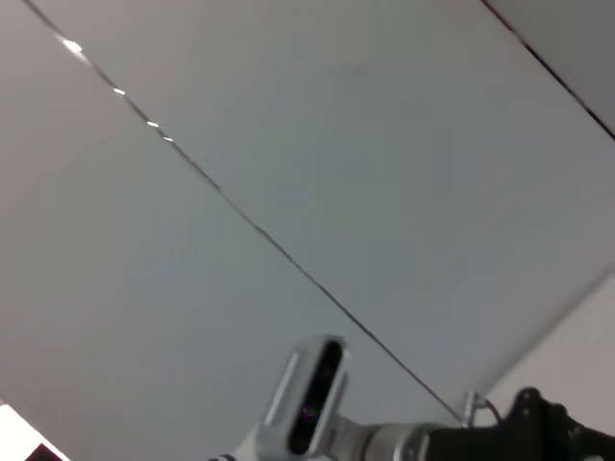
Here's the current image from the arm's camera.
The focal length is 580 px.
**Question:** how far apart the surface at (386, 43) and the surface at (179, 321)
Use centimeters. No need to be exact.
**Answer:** Somewhere around 46 cm.

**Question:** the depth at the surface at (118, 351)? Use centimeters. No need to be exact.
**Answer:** 78 cm or so.

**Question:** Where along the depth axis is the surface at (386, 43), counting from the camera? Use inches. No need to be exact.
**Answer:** 30 in from the camera.

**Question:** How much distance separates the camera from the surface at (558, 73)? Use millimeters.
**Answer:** 783 mm or so.

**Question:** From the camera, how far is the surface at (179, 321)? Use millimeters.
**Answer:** About 780 mm from the camera.

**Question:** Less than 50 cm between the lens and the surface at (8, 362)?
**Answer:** nope

